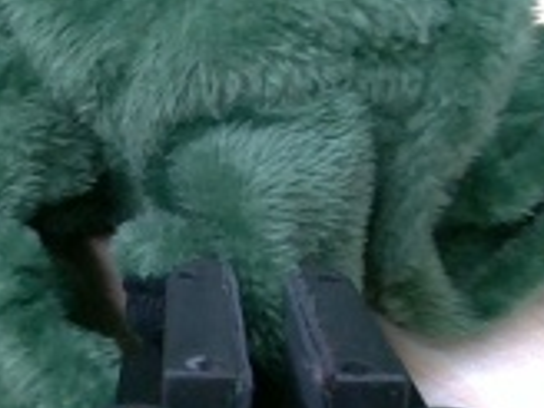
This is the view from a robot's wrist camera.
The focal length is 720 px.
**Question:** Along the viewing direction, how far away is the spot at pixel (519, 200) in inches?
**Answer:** 6.4

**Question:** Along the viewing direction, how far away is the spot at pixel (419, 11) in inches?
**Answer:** 4.3

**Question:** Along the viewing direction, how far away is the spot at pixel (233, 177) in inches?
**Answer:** 3.9

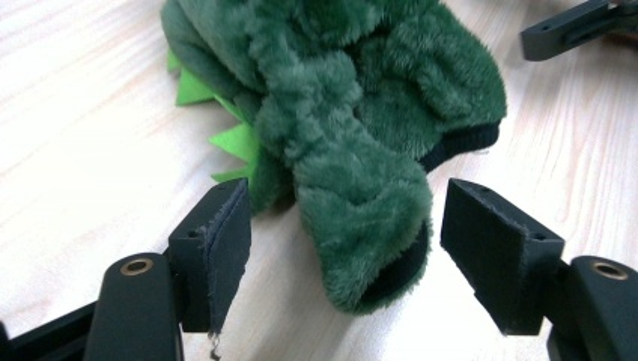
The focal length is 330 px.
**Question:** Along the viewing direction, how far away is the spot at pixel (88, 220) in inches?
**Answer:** 5.0

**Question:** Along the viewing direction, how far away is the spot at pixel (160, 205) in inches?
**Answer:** 5.3

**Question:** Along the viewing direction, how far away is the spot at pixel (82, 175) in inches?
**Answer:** 5.3

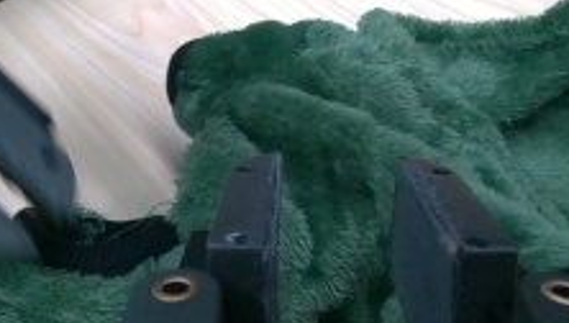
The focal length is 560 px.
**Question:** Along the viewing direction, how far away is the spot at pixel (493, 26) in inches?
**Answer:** 8.0

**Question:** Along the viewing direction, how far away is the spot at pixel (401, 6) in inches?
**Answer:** 10.9

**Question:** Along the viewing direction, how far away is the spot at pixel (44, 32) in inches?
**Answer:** 11.9

